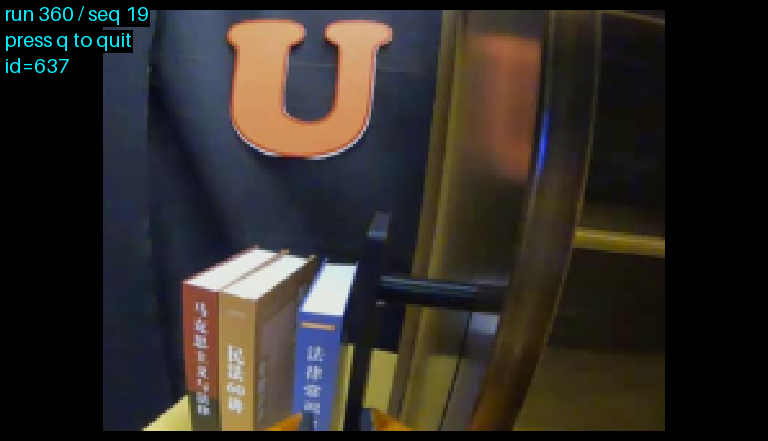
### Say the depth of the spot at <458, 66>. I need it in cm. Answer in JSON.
{"answer_cm": 31.4}

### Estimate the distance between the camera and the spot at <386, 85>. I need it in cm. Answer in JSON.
{"answer_cm": 75.5}

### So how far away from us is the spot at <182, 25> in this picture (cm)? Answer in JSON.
{"answer_cm": 72.6}

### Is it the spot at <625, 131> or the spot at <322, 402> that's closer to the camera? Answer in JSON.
{"answer": "spot at <322, 402>"}

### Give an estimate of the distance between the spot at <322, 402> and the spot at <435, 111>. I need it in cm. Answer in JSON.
{"answer_cm": 31.5}

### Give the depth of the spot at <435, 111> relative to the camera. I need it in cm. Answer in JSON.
{"answer_cm": 34.7}

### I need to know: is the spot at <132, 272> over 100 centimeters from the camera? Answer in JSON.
{"answer": false}

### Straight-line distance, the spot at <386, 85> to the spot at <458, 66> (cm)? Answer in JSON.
{"answer_cm": 46.4}

